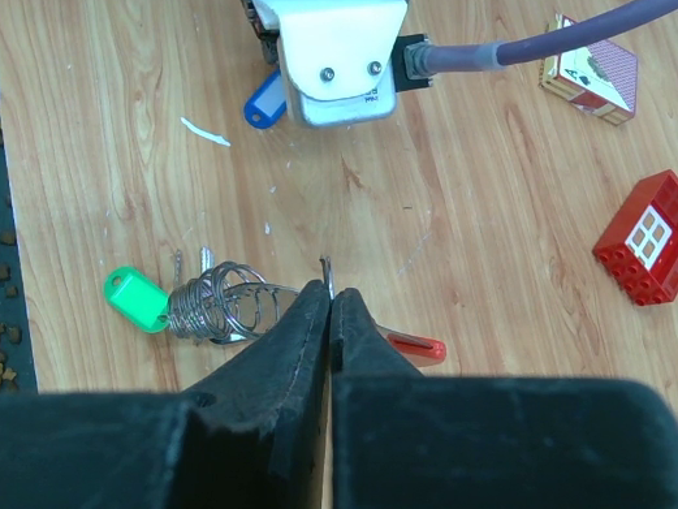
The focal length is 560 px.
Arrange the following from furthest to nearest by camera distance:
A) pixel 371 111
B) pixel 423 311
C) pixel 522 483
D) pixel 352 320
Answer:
pixel 423 311 → pixel 371 111 → pixel 352 320 → pixel 522 483

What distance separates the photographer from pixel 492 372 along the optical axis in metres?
0.394

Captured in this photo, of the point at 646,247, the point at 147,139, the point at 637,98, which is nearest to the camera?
the point at 147,139

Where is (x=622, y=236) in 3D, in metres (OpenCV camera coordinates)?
(0.223, -0.014, 0.429)

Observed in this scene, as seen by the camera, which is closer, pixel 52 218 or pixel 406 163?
pixel 52 218

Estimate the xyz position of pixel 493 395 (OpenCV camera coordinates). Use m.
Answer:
(0.009, 0.008, 0.034)

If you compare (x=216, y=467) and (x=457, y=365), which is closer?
(x=216, y=467)

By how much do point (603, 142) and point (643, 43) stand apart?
0.451ft

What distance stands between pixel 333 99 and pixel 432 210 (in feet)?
0.659

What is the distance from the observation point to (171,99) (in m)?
0.347

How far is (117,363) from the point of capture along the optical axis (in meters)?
0.309

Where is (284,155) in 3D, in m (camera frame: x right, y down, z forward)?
(-0.035, -0.065, 0.367)

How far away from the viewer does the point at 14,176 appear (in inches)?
12.07

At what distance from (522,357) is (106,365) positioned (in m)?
0.278

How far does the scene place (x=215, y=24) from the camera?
0.368m

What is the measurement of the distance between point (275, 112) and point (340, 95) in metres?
0.149

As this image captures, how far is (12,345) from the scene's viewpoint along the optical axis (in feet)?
1.009

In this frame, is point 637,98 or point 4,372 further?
point 637,98

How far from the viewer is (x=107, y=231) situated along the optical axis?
1.048 feet

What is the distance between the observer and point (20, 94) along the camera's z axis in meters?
0.316

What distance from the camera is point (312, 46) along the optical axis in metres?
0.210

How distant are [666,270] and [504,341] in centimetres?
15.4

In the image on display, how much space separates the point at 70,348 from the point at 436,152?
0.273m
